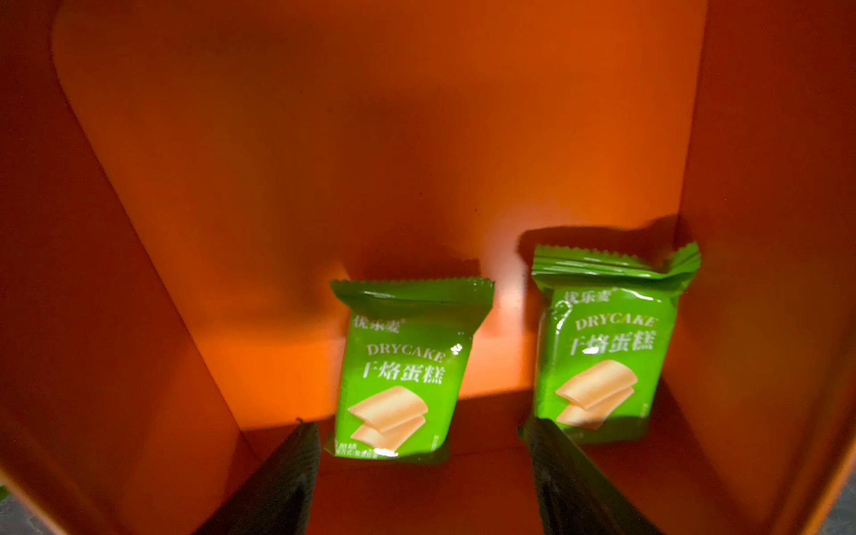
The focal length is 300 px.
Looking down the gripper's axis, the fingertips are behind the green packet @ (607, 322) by 2 cm.
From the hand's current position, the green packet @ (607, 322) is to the right.
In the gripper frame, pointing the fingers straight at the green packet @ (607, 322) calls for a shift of 6 cm right and 3 cm up.
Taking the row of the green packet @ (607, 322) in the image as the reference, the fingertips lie below it.
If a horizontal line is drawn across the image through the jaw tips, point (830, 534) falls below it.
